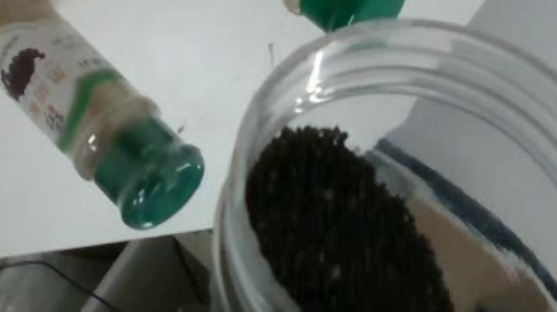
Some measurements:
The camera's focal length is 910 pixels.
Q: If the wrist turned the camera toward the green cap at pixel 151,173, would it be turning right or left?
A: Left
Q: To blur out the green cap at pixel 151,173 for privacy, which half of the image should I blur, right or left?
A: Left
